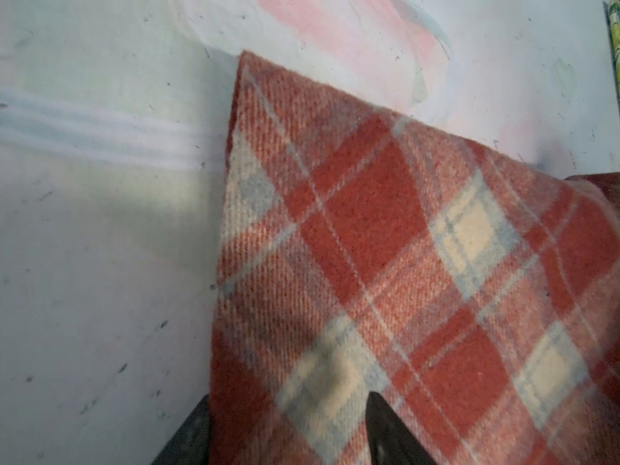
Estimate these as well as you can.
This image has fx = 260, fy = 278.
Q: Given the point at (30, 286) and the point at (433, 431), return the one farther from the camera.
A: point at (433, 431)
Q: Checking: how far is the point at (30, 286) from the point at (480, 331) in centimeters? Leave out the unit.
A: 18.6
Q: What's the depth of the point at (480, 331) in this frame in centimeters? Leave out the unit.
A: 13.5
Q: In this picture, how far from the camera is the point at (275, 234) in centimeters? Leave out the unit.
A: 9.7
